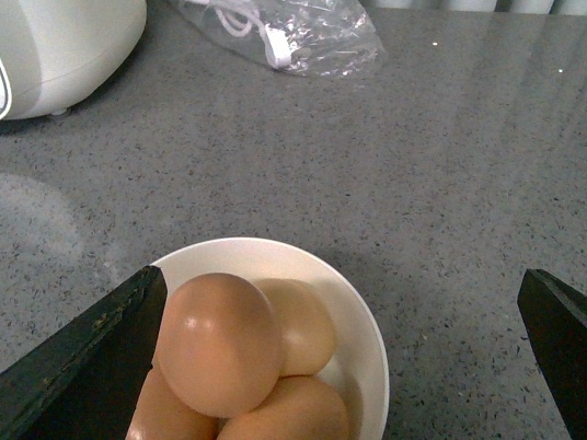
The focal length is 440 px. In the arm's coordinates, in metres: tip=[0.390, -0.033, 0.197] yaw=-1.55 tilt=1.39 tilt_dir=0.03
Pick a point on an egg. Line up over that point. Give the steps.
Egg: at (219, 338)
Spot straight below the gripper: (327, 422)
Gap right in the image ≈ -0.033 m
Gap up in the image ≈ 0.008 m
Image right, in the arm's axes = (cos(yaw), sin(yaw)) = (cos(-1.55), sin(-1.55)) = (0.021, -1.000)
Image up, in the arm's axes = (-sin(yaw), cos(yaw)) = (1.000, 0.021)
Move = gap right * image right + gap up * image up = -0.033 * (0.021, -1.000) + 0.008 * (1.000, 0.021) = (0.007, 0.033) m
New position = tip + move = (0.390, -0.033) + (0.007, 0.033) = (0.397, 0.000) m
Length of the move = sqrt(0.007^2 + 0.033^2) = 0.034 m
Already lined up (within 0.02 m)? 0.034 >= 0.02, so no
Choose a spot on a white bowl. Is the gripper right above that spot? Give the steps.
White bowl: at (358, 369)
Spot straight below the gripper: (327, 422)
Gap right in the image ≈ 0.014 m
Gap up in the image ≈ 0.023 m
Image right, in the arm's axes = (cos(yaw), sin(yaw)) = (cos(-1.55), sin(-1.55)) = (0.021, -1.000)
Image up, in the arm's axes = (-sin(yaw), cos(yaw)) = (1.000, 0.021)
Move = gap right * image right + gap up * image up = 0.014 * (0.021, -1.000) + 0.023 * (1.000, 0.021) = (0.023, -0.014) m
New position = tip + move = (0.390, -0.033) + (0.023, -0.014) = (0.413, -0.047) m
Length of the move = sqrt(0.023^2 + (-0.014)^2) = 0.027 m
Lined up (within 0.02 m)? 0.027 >= 0.02, so no
